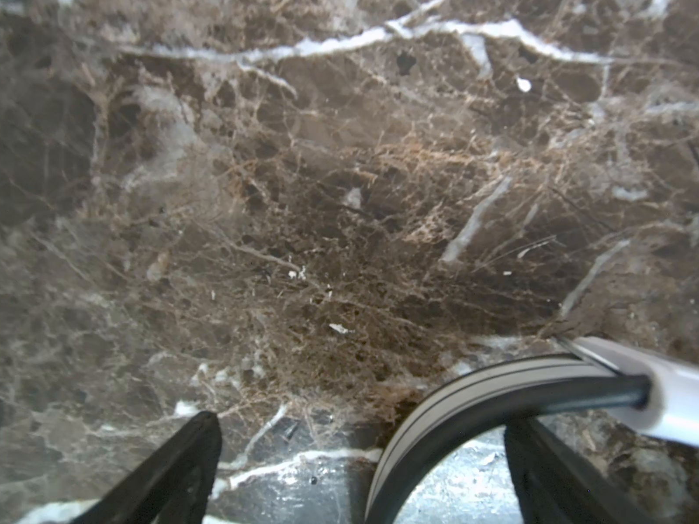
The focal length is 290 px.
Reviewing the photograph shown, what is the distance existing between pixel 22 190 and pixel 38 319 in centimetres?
4.9

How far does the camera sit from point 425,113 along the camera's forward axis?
0.12 meters

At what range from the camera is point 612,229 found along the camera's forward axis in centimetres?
11.8

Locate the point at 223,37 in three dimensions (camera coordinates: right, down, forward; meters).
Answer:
(-0.051, -0.085, 0.121)

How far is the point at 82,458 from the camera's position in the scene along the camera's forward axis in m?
0.12

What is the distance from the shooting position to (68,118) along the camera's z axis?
122 mm

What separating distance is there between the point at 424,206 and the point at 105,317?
0.14 m

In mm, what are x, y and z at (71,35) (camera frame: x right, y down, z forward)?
(-111, -85, 122)

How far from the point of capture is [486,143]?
11.9cm

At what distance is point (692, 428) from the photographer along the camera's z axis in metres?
0.07

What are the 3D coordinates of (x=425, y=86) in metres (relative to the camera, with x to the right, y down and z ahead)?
(0.031, -0.067, 0.119)

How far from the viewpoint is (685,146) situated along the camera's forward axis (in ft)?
0.38

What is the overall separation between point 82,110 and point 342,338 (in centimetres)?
13.5

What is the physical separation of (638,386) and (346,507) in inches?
4.36

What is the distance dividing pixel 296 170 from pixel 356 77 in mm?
43

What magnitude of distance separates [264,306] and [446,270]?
0.249 feet

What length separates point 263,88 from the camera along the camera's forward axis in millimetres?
120

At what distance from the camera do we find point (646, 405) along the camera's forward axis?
7.3 centimetres
